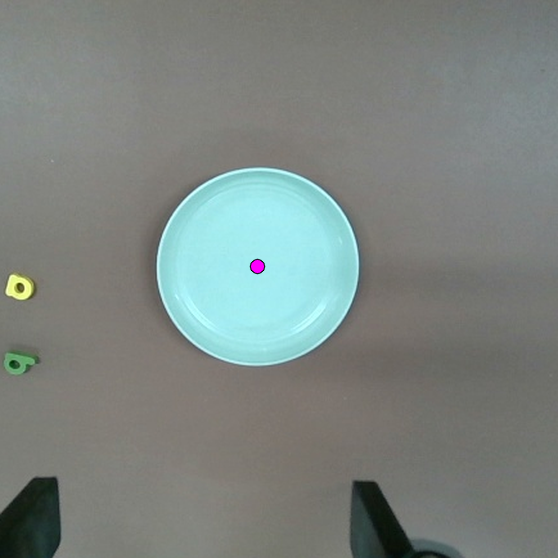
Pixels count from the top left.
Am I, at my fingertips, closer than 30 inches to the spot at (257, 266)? Yes
